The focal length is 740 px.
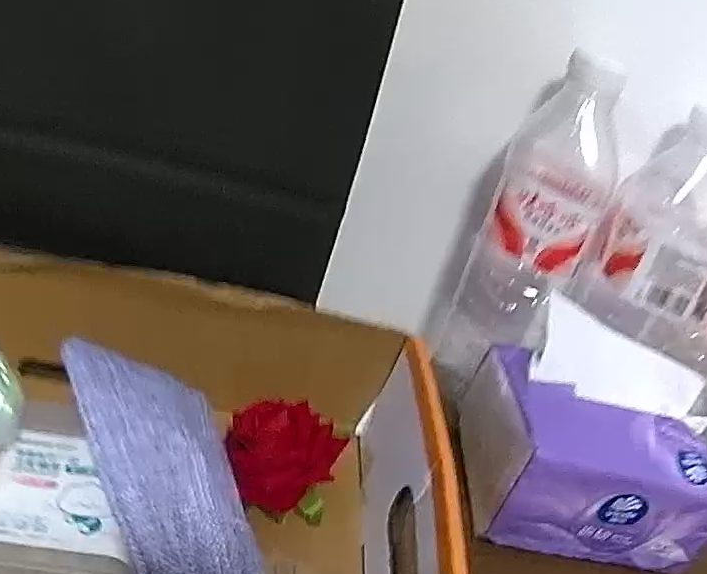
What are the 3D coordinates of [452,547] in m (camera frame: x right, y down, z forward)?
(0.037, 0.088, 0.248)

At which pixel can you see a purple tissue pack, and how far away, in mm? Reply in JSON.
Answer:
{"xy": [601, 485], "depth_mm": 340}

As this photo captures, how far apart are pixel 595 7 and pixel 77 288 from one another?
325 millimetres

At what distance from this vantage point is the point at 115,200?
33.8cm

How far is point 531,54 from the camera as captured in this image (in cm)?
41.3

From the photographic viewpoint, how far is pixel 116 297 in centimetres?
34.4

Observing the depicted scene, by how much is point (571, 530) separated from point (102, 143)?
0.294 metres

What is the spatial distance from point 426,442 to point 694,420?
0.181m

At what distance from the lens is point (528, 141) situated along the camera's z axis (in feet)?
1.301

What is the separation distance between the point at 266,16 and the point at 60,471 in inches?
7.95

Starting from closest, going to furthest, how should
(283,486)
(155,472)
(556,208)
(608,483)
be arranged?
(155,472) < (283,486) < (608,483) < (556,208)

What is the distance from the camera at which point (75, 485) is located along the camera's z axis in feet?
0.826

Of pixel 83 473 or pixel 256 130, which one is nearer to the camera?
pixel 83 473

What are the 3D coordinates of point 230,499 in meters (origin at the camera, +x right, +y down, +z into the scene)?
(-0.048, 0.083, 0.280)

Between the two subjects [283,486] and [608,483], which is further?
[608,483]

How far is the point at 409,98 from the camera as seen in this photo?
0.433m

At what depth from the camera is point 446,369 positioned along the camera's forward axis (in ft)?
1.499

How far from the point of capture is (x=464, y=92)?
42.8cm
